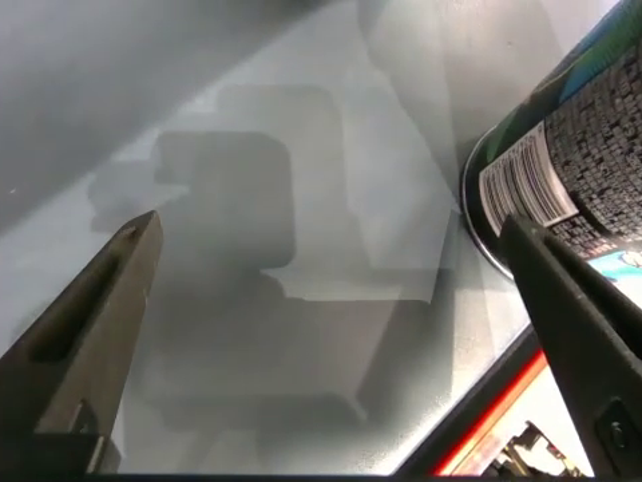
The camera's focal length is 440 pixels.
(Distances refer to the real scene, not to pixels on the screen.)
- Calculate the distance from the spot at pixel (34, 221) to the spot at pixel (498, 217). Roughly is fine.
- approx 15 cm
- Distance from camera: which is greater, the spot at pixel (486, 86) or the spot at pixel (498, 217)?
- The spot at pixel (486, 86), by depth.
- How far away from the viewer does the spot at pixel (34, 221) sit? Roughly is fine.
- Looks like 14 cm.
- Along the viewing direction, how far away is the spot at pixel (421, 240)? Roughly is fine.
- It's about 15 cm away.
- depth from camera for the spot at pixel (391, 42)
Roughly is fine.
- I'd say 17 cm.
- Please report the distance between the lens and the spot at pixel (518, 180). Roughly is fine.
- It's 13 cm away.
